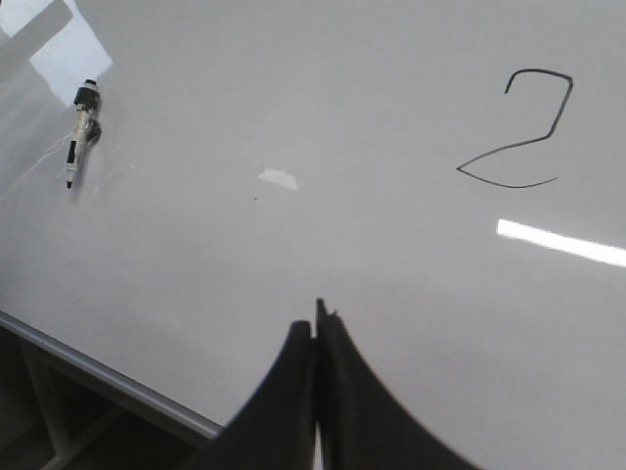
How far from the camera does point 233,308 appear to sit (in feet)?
1.699

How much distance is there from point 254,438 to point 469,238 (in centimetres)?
38.9

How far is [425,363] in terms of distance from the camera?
43.2cm

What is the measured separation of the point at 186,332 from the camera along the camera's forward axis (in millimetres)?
540

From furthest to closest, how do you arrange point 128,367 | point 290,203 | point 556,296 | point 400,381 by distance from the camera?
point 128,367 > point 290,203 > point 400,381 > point 556,296

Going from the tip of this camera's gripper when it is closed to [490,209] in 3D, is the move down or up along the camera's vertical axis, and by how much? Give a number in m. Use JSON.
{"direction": "up", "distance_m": 0.045}

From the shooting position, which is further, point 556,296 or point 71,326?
point 71,326

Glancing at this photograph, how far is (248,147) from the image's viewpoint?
20.90 inches

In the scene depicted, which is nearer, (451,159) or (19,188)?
(451,159)

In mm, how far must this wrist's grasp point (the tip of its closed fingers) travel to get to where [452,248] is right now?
340

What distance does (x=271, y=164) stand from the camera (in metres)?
0.517

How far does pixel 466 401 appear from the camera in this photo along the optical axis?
416mm

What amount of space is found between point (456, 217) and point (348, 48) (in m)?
0.206

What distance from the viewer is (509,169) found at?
0.421 meters

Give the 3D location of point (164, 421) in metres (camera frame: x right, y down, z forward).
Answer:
(-0.166, 0.226, 0.555)

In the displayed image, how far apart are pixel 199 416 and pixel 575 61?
0.502 meters

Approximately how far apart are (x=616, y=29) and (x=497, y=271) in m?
0.223

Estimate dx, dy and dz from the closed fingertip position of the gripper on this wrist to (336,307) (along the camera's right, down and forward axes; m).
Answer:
(0.023, 0.050, 0.354)

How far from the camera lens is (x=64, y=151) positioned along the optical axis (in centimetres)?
64.4

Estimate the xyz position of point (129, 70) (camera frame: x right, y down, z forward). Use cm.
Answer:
(-22.7, -19.2, 61.1)

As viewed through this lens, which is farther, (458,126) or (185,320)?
(185,320)

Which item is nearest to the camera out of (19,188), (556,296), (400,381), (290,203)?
(556,296)

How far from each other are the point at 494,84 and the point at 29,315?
0.623m

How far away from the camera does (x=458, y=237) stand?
1.415 feet

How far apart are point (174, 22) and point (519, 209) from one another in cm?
45.1

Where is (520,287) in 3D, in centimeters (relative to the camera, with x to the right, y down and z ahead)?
(17.7, 5.3, 40.7)

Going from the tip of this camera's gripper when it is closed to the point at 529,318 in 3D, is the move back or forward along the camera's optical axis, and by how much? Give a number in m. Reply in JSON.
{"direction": "forward", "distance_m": 0.285}
